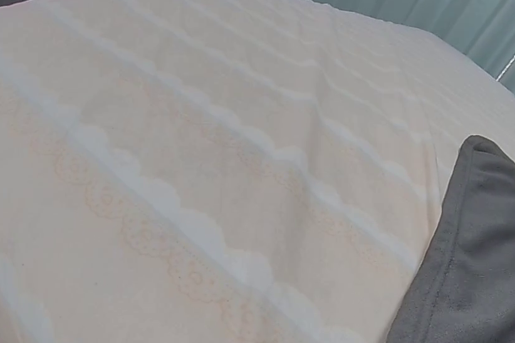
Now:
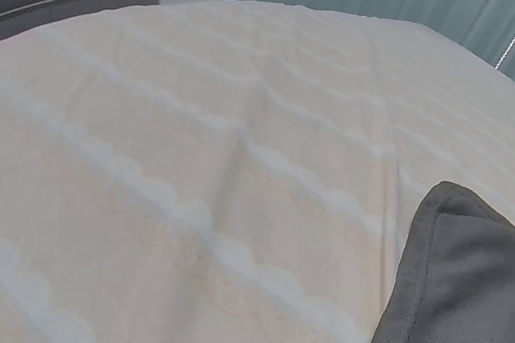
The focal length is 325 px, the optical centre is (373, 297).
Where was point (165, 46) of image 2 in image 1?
[227, 24]
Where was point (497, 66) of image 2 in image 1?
[498, 79]
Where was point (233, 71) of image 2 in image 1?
[291, 55]
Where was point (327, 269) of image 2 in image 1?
[393, 215]
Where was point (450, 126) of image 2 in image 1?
[466, 126]
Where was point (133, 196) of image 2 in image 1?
[238, 137]
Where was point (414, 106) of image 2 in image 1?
[437, 106]
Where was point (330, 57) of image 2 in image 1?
[365, 55]
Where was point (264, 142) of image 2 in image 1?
[331, 116]
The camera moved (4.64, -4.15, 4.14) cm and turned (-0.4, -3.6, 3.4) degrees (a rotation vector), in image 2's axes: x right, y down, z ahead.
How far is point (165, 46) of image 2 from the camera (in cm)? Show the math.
Match in image 1: (227, 24)
Lens distortion: too large to triangulate
Depth ≈ 23.7 cm
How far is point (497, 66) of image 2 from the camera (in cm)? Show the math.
Match in image 1: (498, 79)
Lens distortion: too large to triangulate
Depth ≈ 120.6 cm
